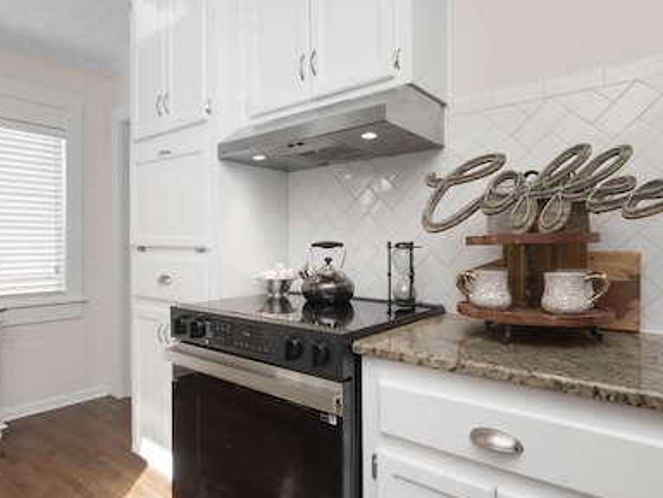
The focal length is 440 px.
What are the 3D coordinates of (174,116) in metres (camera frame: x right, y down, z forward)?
(-0.79, -0.66, 2.12)

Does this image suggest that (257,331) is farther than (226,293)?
No

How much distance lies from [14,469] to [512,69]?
3.10 meters

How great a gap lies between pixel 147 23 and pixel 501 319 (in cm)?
223

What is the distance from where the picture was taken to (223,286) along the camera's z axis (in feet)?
6.53

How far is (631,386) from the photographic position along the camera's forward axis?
0.92m

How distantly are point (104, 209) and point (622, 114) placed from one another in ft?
11.2

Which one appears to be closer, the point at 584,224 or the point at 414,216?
the point at 584,224

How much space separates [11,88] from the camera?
9.52 ft

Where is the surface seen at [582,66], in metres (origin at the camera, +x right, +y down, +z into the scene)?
(0.81, -0.60, 1.58)

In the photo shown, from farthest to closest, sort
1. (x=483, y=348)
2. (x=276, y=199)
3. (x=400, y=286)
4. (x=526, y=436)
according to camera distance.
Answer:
(x=276, y=199) → (x=400, y=286) → (x=483, y=348) → (x=526, y=436)

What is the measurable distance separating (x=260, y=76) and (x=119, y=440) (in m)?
2.35

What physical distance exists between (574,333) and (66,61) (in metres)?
3.71

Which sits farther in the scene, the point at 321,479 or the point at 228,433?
the point at 228,433

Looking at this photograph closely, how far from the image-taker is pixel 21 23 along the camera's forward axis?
8.77 feet

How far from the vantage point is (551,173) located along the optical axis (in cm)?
134

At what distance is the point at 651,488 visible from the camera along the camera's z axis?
90 centimetres

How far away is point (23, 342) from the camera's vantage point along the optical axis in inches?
117

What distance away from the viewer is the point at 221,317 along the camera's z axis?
5.06 feet

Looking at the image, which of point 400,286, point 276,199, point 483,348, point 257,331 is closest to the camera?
point 483,348

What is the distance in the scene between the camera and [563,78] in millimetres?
1611

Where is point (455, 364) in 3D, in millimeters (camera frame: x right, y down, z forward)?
(278, 269, 1076)

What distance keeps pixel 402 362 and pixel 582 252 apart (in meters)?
0.74
